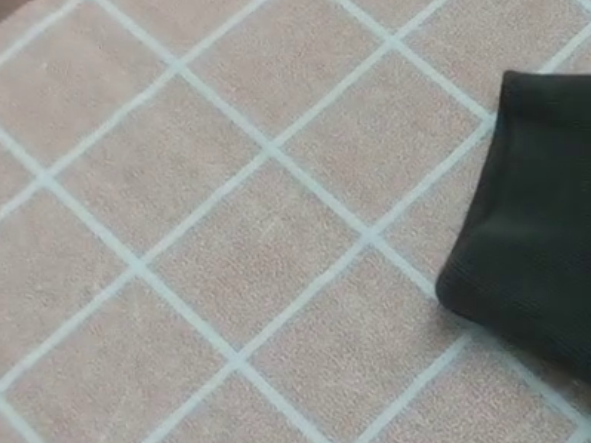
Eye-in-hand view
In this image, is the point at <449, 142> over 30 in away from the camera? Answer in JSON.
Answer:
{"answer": false}
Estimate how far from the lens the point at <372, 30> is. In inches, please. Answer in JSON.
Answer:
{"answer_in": 15.5}
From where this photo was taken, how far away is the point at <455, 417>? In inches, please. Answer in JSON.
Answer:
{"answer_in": 13.3}
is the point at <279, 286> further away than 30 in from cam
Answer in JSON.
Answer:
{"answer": false}
